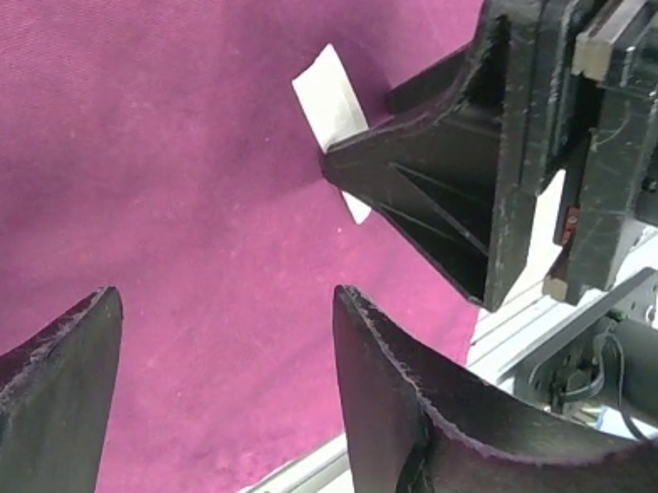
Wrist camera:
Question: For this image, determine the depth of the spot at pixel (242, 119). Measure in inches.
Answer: 8.1 in

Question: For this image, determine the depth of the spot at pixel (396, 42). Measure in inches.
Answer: 9.9 in

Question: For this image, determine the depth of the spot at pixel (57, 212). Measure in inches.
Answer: 6.7 in

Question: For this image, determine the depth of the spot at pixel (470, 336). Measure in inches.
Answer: 14.0 in

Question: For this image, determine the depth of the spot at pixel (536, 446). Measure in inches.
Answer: 2.7 in

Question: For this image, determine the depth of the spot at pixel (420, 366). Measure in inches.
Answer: 4.0 in

